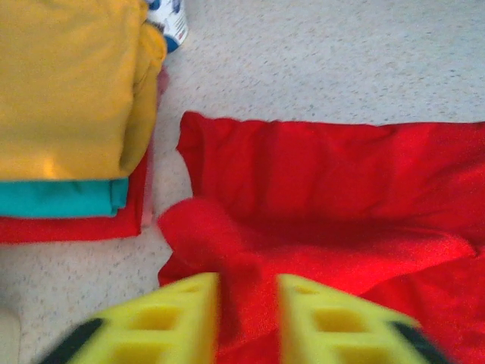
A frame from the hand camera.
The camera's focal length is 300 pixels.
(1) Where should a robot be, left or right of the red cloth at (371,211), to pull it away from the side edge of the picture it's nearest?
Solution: left
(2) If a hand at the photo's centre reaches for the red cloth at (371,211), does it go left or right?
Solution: right
